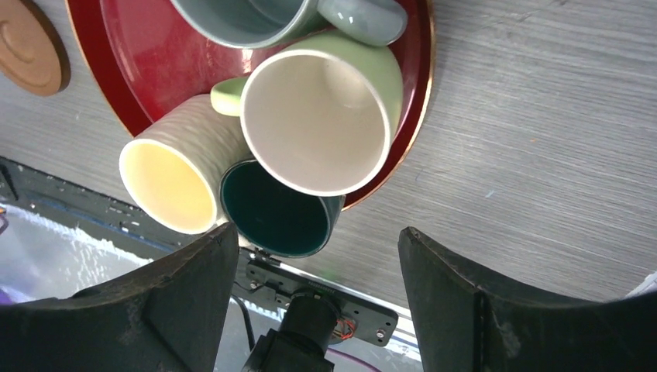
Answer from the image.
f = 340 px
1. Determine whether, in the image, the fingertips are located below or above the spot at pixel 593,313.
Above
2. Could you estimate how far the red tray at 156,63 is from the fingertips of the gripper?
Approx. 25.6 cm
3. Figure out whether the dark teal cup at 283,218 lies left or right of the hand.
Left
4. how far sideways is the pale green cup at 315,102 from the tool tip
0.3 cm left
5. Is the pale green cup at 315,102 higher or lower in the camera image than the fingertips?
Higher
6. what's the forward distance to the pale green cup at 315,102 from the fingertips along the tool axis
Approx. 11.6 cm
